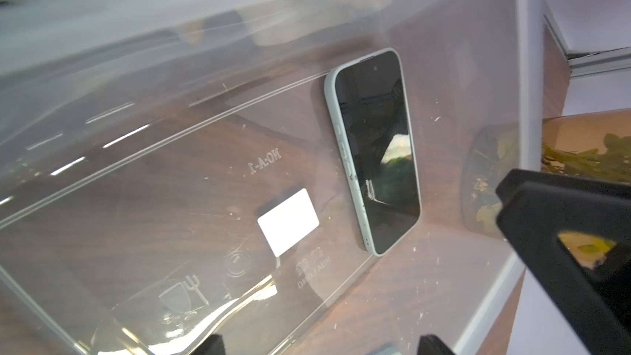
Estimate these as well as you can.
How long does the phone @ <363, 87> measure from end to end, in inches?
Roughly 6.2 inches at its longest.
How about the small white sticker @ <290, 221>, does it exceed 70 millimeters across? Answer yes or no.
No
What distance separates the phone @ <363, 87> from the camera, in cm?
18.8 centimeters or so.
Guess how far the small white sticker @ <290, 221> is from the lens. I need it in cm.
It's roughly 17.8 centimeters from the lens.
